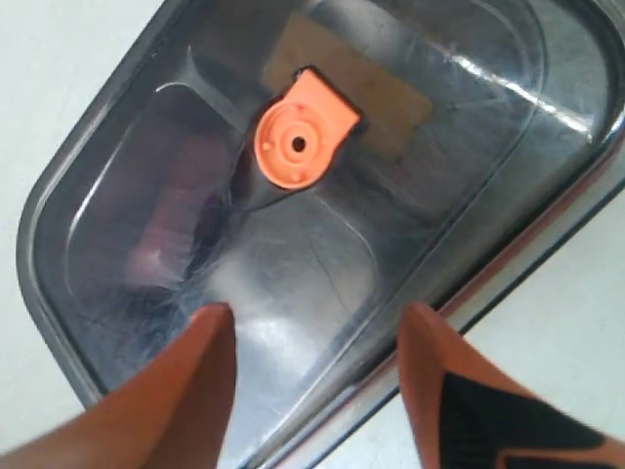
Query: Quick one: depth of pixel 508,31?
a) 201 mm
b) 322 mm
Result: a
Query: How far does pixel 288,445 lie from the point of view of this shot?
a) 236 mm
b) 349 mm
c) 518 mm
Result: a
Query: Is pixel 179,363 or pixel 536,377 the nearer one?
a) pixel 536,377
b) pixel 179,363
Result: b
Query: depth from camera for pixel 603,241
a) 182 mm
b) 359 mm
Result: a
